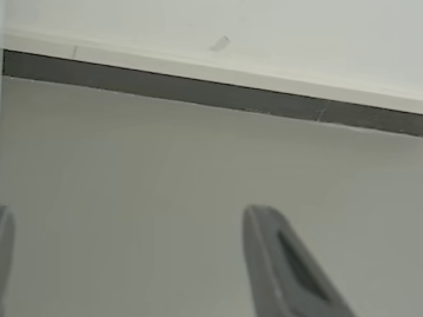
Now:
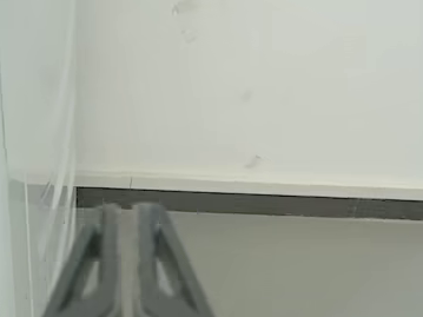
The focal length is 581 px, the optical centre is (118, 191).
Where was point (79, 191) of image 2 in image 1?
[5, 56]
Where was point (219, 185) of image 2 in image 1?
[176, 66]
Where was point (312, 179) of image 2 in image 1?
[283, 72]
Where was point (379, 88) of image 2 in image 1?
out of view
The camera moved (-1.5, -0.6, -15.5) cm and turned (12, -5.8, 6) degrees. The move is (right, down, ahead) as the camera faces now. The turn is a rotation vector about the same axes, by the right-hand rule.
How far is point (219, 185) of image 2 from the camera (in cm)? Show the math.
Match in image 1: (176, 66)
Lens distortion: small
With the camera's turn undone = (176, 66) rotated by (-12, 5.8, -6) degrees = (227, 180)
Shift in x = 227 - 219 = 8 px, too small to triangulate
Estimated depth: about 104.0 cm
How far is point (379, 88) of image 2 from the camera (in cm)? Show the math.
Match in image 1: out of view, so can't triangulate
Estimated depth: about 95.0 cm
